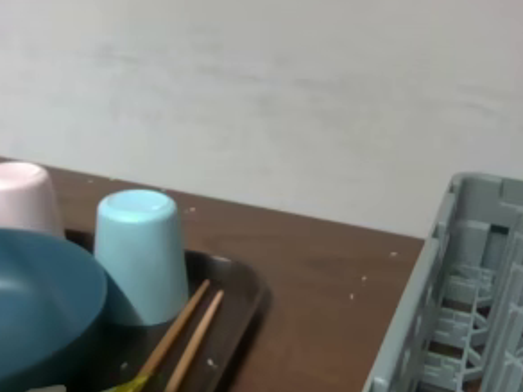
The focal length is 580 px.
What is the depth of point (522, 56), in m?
0.51
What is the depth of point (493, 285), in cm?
48.9
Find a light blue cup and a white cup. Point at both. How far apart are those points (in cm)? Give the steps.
Light blue cup: at (140, 251), depth ≈ 40.7 cm
White cup: at (13, 187), depth ≈ 43.9 cm
Gap in the image plane ≈ 11.6 cm
Depth gap = 43.9 - 40.7 = 3.2 cm
Distance = sqrt(gap in the image plane^2 + depth gap^2) = sqrt(11.6^2 + 3.2^2) = 12.0 cm
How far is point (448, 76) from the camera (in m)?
0.54
